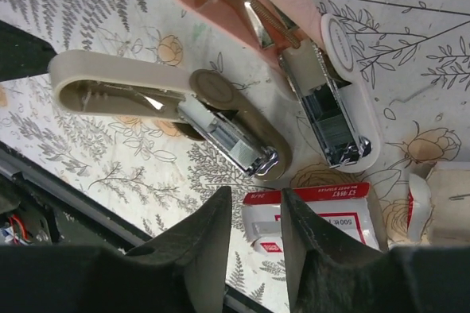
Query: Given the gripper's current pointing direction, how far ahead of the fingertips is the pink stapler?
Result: Around 0.015 m
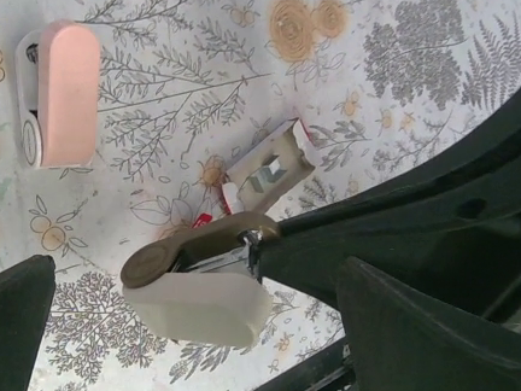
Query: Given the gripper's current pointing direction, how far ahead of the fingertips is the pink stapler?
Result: Around 0.085 m
